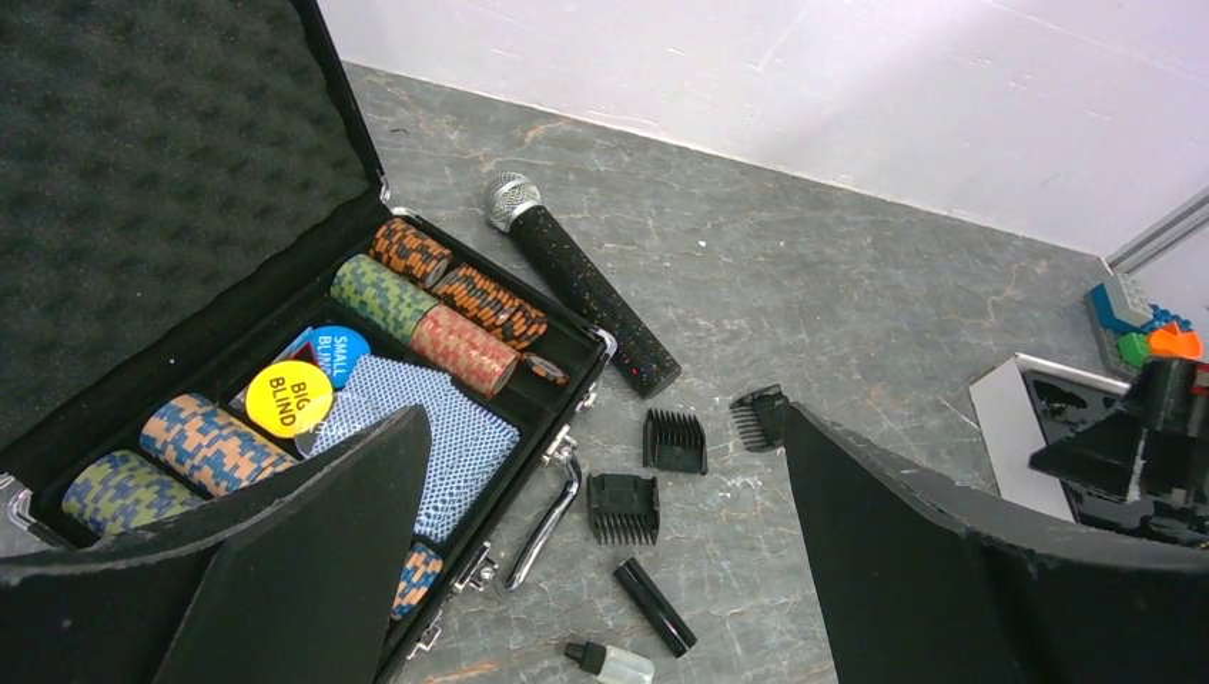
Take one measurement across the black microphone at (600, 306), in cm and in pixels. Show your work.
Real size ≈ 23.0 cm
Opposite edges: (491, 179), (668, 386)
Size in the image = √((668 - 491)² + (386 - 179)²) = 272 px
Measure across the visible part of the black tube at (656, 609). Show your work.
Real size ≈ 6.7 cm
Opposite edges: (622, 563), (688, 651)
Size in the image = √((688 - 622)² + (651 - 563)²) = 110 px
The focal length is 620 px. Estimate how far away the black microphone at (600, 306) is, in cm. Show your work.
Depth = focal length × real size / size in the image = 620 × 23.0 / 272 = 52.4 cm
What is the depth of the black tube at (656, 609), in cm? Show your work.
Depth = focal length × real size / size in the image = 620 × 6.7 / 110 = 37.8 cm
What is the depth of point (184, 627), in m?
0.063
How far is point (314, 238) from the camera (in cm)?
43.3
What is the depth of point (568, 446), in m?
0.417
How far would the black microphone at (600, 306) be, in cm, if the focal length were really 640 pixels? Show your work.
Depth = focal length × real size / size in the image = 640 × 23.0 / 272 = 54.1 cm
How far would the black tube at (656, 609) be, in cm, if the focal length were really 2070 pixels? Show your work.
Depth = focal length × real size / size in the image = 2070 × 6.7 / 110 = 126.1 cm
